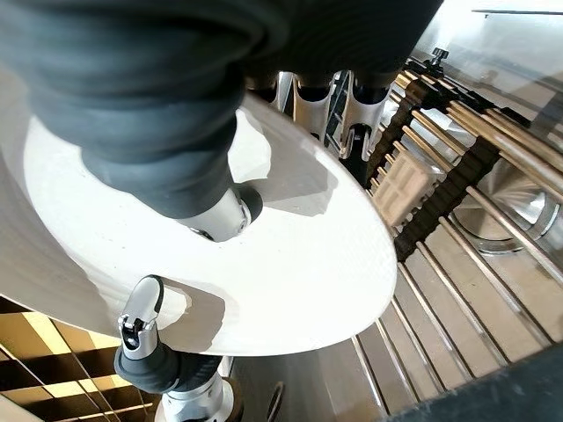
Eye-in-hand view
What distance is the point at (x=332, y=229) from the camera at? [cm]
12.8 centimetres
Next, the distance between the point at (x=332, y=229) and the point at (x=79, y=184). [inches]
5.2 inches
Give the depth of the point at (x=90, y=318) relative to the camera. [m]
0.198 metres
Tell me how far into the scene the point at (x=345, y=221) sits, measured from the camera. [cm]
11.8 centimetres
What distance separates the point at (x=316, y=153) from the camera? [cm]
8.8 centimetres
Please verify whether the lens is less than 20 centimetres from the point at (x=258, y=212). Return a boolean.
True
